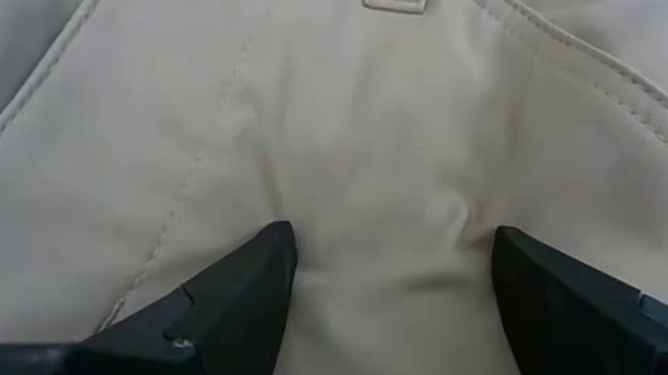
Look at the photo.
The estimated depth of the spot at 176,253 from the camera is 11.2cm.
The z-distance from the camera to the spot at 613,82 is 13.0cm.
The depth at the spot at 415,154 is 12.2cm.
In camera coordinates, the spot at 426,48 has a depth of 13.4cm.
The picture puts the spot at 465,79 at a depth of 13.3cm.
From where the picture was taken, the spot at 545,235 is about 11.8cm away.
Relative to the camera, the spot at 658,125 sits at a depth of 12.6cm.
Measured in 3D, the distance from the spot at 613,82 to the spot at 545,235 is 4.9cm.
